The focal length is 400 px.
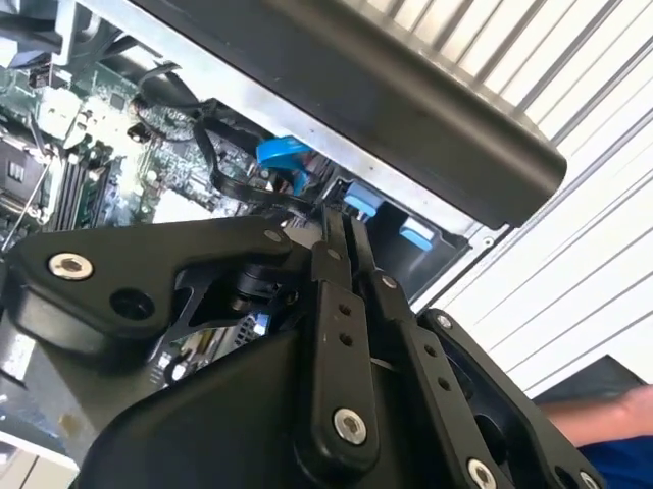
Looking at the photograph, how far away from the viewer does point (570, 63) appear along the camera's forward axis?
0.932 feet

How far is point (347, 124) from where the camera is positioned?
157mm

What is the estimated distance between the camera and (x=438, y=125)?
0.154 m

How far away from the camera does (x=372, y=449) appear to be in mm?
60

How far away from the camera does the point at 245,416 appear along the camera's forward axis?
0.064 m

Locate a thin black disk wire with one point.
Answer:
(250, 193)

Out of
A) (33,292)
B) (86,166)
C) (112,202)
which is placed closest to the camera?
(33,292)

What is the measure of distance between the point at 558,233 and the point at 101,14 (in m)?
0.368

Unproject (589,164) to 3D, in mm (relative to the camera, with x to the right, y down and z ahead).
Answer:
(211, -68, 322)

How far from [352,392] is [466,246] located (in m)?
0.132

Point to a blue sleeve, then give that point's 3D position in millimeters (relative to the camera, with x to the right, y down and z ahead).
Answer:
(612, 447), at (481, 336, 672)

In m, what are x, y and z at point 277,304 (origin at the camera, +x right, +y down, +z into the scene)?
(-0.014, 0.015, 0.110)

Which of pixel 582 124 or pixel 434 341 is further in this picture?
pixel 582 124

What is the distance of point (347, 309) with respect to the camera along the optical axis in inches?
3.59

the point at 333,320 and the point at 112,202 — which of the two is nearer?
the point at 333,320

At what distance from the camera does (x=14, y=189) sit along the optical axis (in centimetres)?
38.6

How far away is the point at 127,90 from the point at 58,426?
0.319m

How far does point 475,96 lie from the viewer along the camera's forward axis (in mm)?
154

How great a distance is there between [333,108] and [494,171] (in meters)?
0.069
